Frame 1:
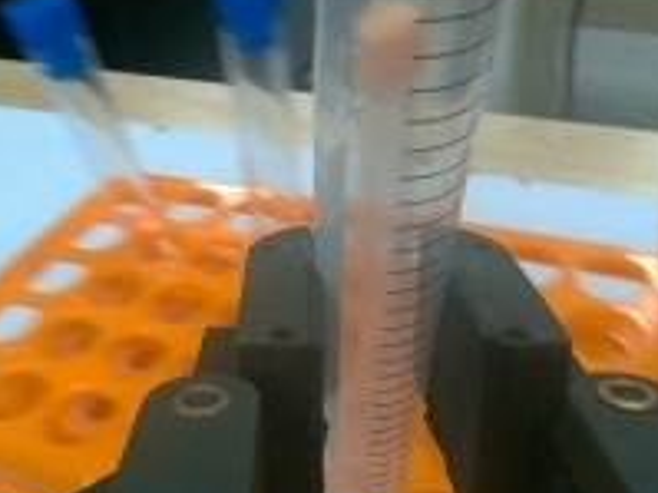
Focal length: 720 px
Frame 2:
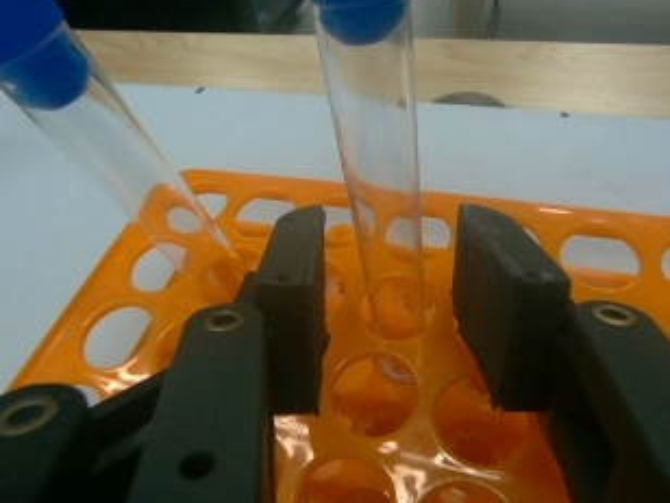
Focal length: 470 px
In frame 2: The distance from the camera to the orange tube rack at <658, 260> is 4.3 inches.
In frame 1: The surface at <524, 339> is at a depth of 2.7 inches.
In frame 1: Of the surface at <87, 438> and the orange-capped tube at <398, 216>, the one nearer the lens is the orange-capped tube at <398, 216>.
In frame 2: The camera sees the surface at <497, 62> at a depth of 11.4 inches.
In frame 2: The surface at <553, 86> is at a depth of 10.4 inches.
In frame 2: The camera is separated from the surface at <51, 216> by 9.2 inches.
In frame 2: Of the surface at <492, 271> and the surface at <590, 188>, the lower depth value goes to the surface at <492, 271>.
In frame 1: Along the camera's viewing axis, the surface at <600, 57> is 58.1 inches out.
